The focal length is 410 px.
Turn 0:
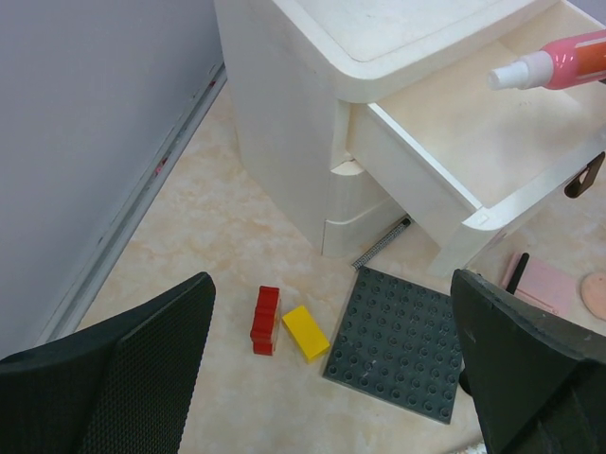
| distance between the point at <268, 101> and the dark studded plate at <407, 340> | 27.1 centimetres |
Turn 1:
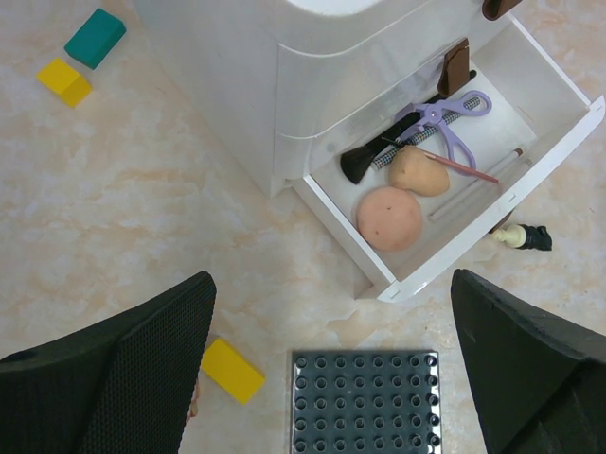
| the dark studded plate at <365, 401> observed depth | 33.5 centimetres |
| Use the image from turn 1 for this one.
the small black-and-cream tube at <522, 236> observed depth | 36.0 centimetres |
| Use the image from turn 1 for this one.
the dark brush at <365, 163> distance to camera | 36.0 centimetres |
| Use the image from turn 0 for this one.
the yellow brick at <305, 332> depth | 40.1 centimetres |
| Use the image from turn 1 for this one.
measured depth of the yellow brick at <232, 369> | 31.8 centimetres |
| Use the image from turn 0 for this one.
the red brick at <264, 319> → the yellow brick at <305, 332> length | 5.6 centimetres |
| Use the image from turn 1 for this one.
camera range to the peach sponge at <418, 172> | 34.0 centimetres |
